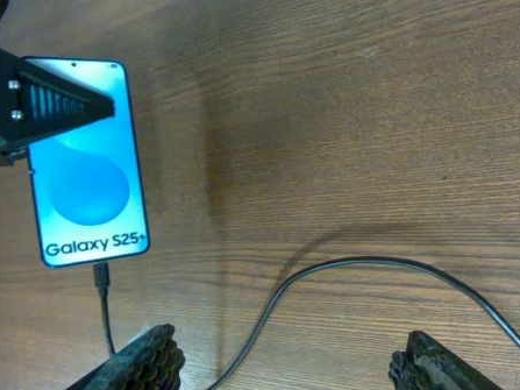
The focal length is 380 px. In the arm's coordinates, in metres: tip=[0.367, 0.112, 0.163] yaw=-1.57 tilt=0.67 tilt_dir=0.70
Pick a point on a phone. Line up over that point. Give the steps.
Phone: pixel (84, 168)
Where the gripper would land: (413, 278)
Offset right in the image ≈ -0.224 m
Offset up in the image ≈ 0.076 m
Image right, in the arm's axes = (cos(yaw), sin(yaw)) = (cos(-1.57), sin(-1.57)) = (0.001, -1.000)
Image up, in the arm's axes = (-sin(yaw), cos(yaw)) = (1.000, 0.001)
Move = offset right · image right + offset up · image up = -0.224 · (0.001, -1.000) + 0.076 · (1.000, 0.001) = (0.076, 0.224) m
Target = tip + move = (0.367, 0.112) + (0.076, 0.224) = (0.443, 0.336) m
Distance to move = √(0.076² + 0.224²) = 0.237 m
Already lined up (within 0.02 m)? 0.237 ≥ 0.02, so no
